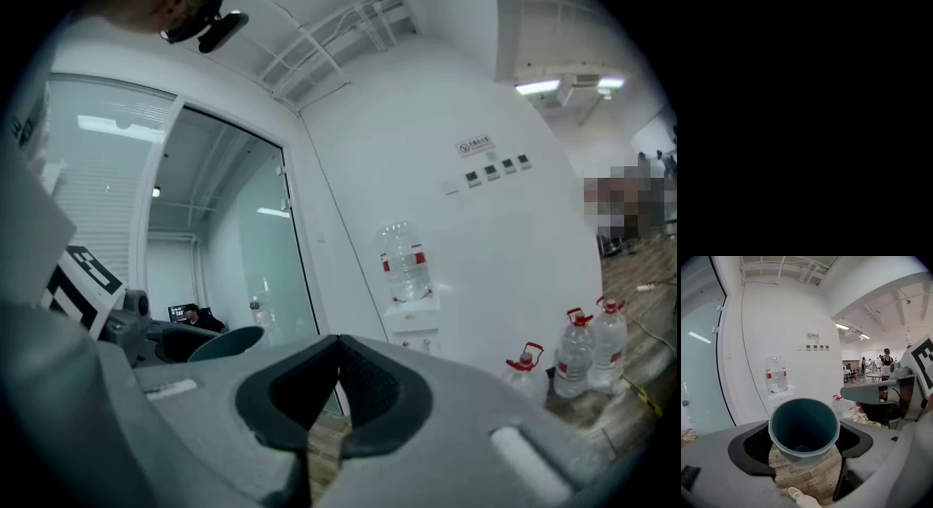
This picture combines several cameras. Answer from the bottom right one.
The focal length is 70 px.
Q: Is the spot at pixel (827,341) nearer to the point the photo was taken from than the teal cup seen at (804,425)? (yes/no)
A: No.
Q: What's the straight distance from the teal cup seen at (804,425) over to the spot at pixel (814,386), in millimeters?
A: I'd say 1252 mm.
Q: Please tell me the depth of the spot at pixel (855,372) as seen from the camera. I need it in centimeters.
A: Its depth is about 467.0 cm.
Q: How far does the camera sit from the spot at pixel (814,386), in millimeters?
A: 1349 mm or so.
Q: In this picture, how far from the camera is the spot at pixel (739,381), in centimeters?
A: It's roughly 83.0 cm from the lens.
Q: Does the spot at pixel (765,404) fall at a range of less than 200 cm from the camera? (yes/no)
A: Yes.
